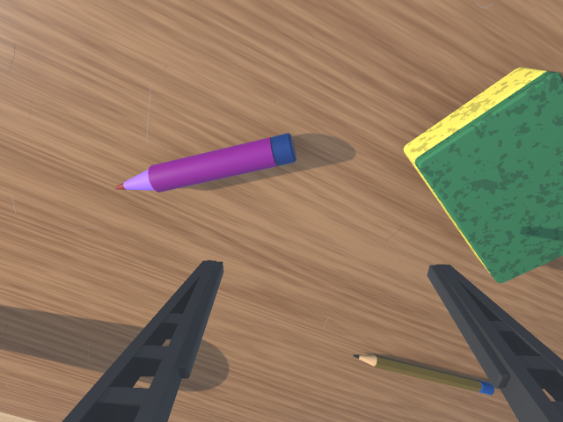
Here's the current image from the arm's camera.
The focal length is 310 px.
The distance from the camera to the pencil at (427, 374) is 24.1 cm.
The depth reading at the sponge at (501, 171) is 13.9 cm.
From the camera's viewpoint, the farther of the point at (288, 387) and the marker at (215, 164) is the point at (288, 387).
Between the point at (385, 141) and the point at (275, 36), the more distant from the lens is the point at (385, 141).
